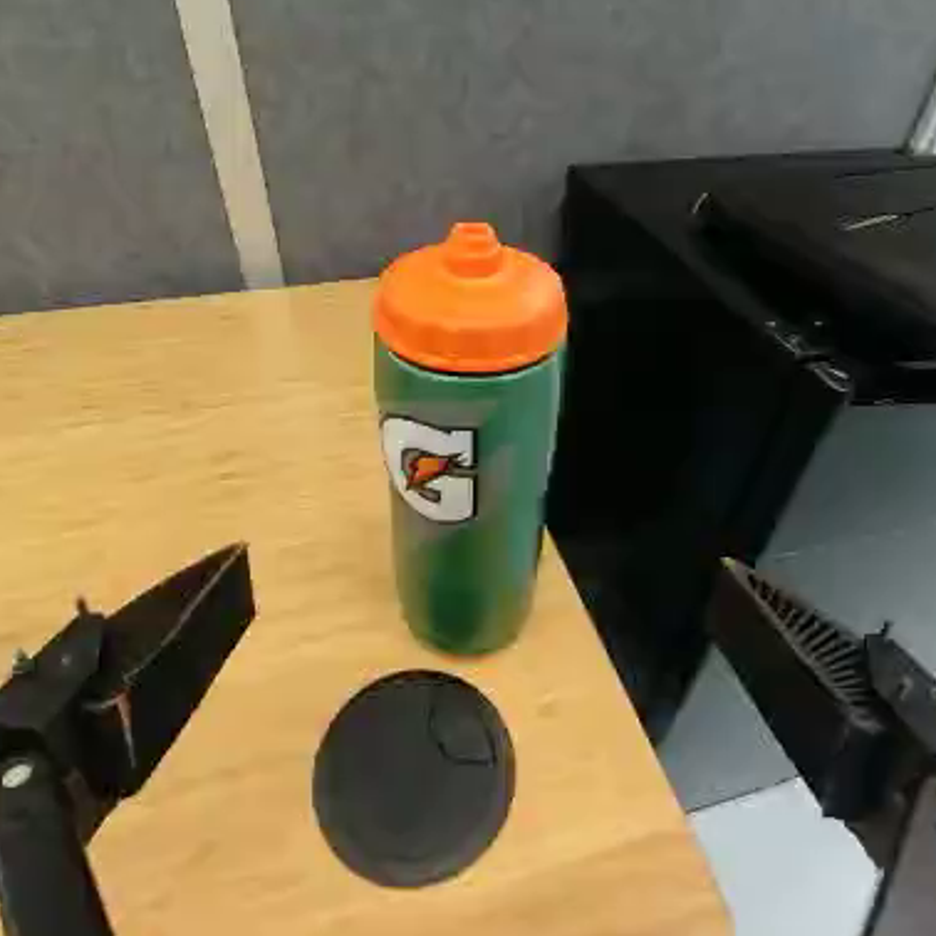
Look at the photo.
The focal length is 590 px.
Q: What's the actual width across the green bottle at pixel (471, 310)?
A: 0.063 m.
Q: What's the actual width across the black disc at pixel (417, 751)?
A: 0.086 m.
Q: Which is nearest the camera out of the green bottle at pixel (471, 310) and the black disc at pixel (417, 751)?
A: The green bottle.
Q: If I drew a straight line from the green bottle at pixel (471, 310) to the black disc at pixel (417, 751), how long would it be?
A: 0.199 m.
